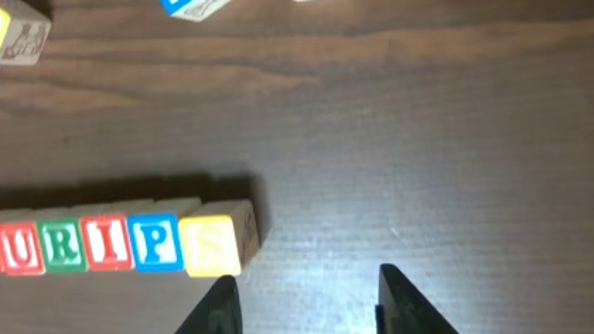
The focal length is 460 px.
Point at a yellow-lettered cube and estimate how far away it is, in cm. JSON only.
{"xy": [218, 228], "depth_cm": 22.6}
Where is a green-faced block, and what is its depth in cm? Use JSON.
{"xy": [58, 231], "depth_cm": 25.3}
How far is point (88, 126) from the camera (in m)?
0.274
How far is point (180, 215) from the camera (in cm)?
23.5
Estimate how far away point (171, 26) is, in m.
0.250
